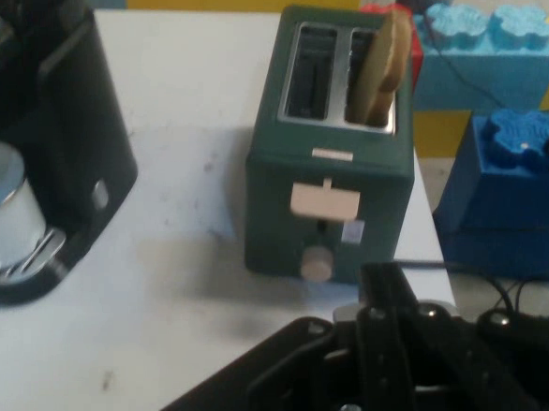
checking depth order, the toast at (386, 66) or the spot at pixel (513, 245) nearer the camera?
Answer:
toast at (386, 66)
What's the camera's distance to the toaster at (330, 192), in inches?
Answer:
17
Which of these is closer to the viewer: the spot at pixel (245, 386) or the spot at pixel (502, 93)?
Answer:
spot at pixel (245, 386)
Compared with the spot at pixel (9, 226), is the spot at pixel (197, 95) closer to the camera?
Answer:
no
